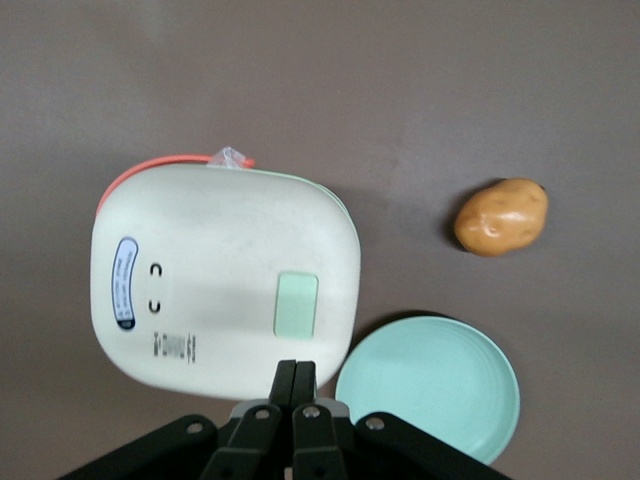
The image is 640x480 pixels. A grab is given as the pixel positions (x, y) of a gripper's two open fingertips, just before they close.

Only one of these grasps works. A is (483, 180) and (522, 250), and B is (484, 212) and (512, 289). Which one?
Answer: A

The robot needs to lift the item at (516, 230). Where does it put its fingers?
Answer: [[484, 177], [509, 256]]

